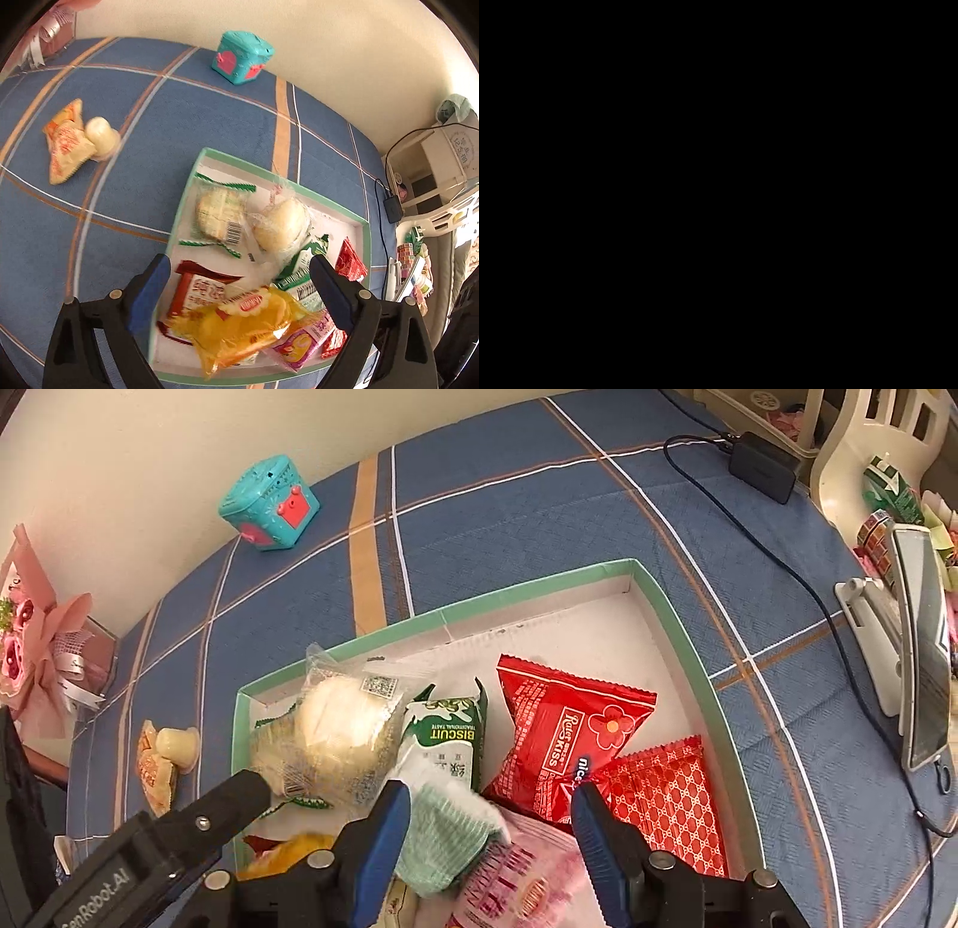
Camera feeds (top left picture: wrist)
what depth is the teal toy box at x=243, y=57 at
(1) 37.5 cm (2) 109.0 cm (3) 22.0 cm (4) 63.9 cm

3

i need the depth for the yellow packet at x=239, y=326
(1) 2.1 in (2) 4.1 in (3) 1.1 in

2

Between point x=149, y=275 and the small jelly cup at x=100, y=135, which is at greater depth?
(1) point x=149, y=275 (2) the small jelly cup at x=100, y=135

2

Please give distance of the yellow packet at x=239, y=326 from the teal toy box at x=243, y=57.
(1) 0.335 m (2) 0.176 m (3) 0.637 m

1

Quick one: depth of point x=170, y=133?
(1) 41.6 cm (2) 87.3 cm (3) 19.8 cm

3

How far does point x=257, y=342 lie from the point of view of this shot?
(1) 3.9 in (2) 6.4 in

1

